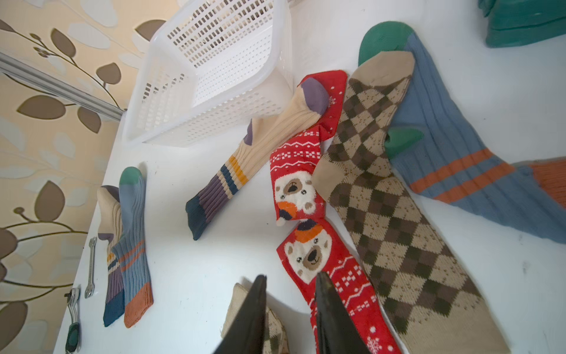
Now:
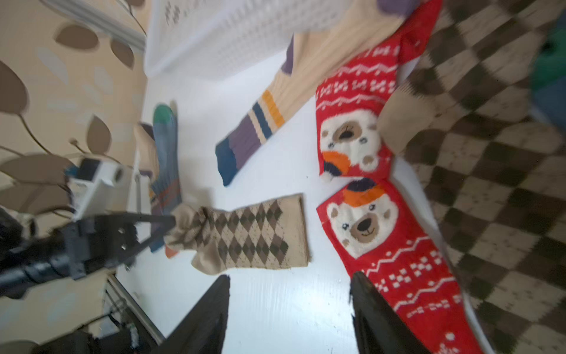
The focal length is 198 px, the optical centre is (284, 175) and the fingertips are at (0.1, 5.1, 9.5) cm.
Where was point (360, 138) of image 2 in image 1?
[301, 190]
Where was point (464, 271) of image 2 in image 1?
[374, 278]
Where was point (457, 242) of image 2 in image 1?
[368, 258]
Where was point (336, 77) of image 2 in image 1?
[283, 148]
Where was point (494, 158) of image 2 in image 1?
[376, 200]
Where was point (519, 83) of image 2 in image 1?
[381, 155]
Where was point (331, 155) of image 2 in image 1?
[283, 204]
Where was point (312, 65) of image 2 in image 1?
[266, 139]
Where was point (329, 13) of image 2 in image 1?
[275, 106]
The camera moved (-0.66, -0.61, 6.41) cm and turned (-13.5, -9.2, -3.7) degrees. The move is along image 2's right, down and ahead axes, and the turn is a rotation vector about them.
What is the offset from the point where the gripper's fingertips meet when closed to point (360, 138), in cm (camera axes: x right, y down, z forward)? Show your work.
Same point in image 1: (301, 190)
Lens distortion: small
Without the rotation = (301, 190) rotated by (13.5, 9.2, 3.7) degrees = (335, 145)
Shift in x = 335 - 360 = -25 px
Pixels from centre = 335 - 284 = 51 px
Depth = (focal length · move right - pixels from centre · move ahead) / shift = (198 · (-0.66) - 51 · 6.41) / (-25) = (-130.68 - 326.91) / (-25) = -457.59 / (-25) = 18.3 cm
Right of the camera ≈ 7.0 cm
Down from the camera ≈ -3.1 cm
Offset = (right, down, depth) - fingertips = (7.0, -3.1, 18.3) - (0.1, 5.1, 9.5) = (6.9, -8.2, 8.8) cm
Is that point where the fingertips would close? no
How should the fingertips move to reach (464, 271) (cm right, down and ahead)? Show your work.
Same point in image 1: (374, 278)
Lens distortion: small
Without the rotation = (374, 278) rotated by (13.5, 9.2, 3.7) degrees = (399, 236)
Shift in x = 399 - 464 = -65 px
Pixels from centre = 399 - 284 = 115 px
Depth = (focal length · move right - pixels from centre · move ahead) / shift = (198 · (-0.66) - 115 · 6.41) / (-65) = (-130.68 - 737.15) / (-65) = -867.83 / (-65) = 13.4 cm
Right of the camera ≈ 12.2 cm
Down from the camera ≈ 6.1 cm
Offset = (right, down, depth) - fingertips = (12.2, 6.1, 13.4) - (0.1, 5.1, 9.5) = (12.1, 1.0, 3.9) cm
Is that point where the fingertips would close? no
